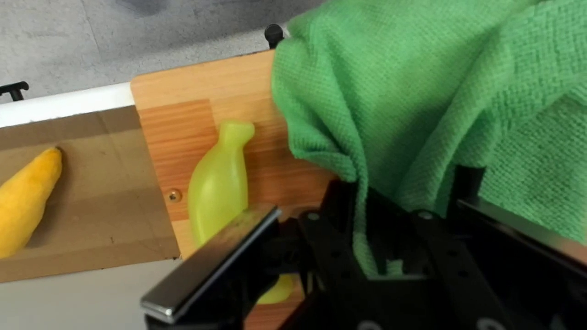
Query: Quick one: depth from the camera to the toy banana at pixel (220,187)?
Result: 0.150 m
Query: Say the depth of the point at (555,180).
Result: 0.153 m
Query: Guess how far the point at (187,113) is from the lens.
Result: 0.169 m
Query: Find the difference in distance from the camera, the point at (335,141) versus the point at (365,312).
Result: 0.087 m
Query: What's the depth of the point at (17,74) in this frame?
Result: 0.751 m
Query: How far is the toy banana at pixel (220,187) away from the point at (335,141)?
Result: 0.058 m
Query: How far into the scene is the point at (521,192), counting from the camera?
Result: 0.159 m
